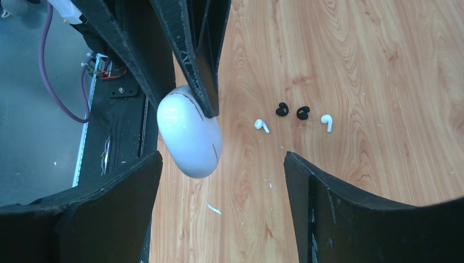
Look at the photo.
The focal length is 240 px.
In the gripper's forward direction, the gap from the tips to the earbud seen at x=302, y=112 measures 21.7 centimetres.
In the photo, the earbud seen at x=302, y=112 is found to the right of the gripper.
